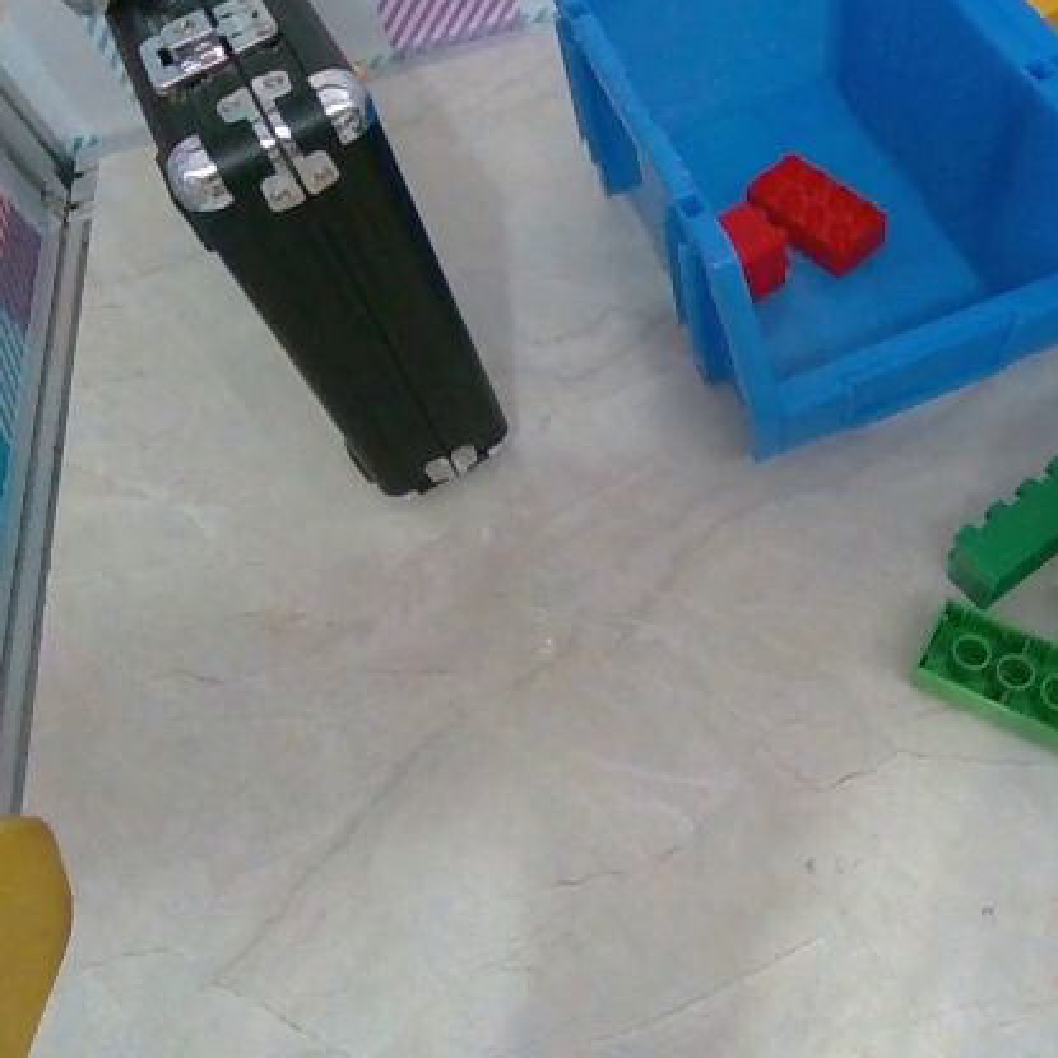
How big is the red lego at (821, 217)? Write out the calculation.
Actual size ≈ 6.6 cm
Edges: (761, 176), (870, 251)
Apparent size = √((870 − 761)² + (251 − 176)²) = 132 px
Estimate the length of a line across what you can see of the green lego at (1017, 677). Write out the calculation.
Actual size ≈ 3.5 cm
Edges: (998, 722), (1035, 638)
Apparent size = √((1035 − 998)² + (722 − 638)²) = 92 px
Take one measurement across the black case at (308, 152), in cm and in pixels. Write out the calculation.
Actual size ≈ 6.3 cm
Edges: (181, 207), (378, 123)
Apparent size = √((378 − 181)² + (207 − 123)²) = 214 px
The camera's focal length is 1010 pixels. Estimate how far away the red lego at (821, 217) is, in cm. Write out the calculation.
Distance = focal length × actual size ÷ apparent size = 1010 × 6.6 ÷ 132 = 50.5 cm
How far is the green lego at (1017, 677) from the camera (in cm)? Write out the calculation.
Distance = focal length × actual size ÷ apparent size = 1010 × 3.5 ÷ 92 = 38.4 cm
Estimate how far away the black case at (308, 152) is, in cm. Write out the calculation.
Distance = focal length × actual size ÷ apparent size = 1010 × 6.3 ÷ 214 = 29.7 cm
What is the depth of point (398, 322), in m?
0.362
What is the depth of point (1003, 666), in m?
0.365
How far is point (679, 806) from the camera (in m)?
0.381
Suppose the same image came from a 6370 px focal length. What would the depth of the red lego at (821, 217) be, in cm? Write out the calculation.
Distance = focal length × actual size ÷ apparent size = 6370 × 6.6 ÷ 132 = 318.5 cm
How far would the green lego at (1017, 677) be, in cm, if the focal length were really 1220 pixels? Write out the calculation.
Distance = focal length × actual size ÷ apparent size = 1220 × 3.5 ÷ 92 = 46.4 cm
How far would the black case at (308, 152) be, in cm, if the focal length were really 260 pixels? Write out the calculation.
Distance = focal length × actual size ÷ apparent size = 260 × 6.3 ÷ 214 = 7.7 cm
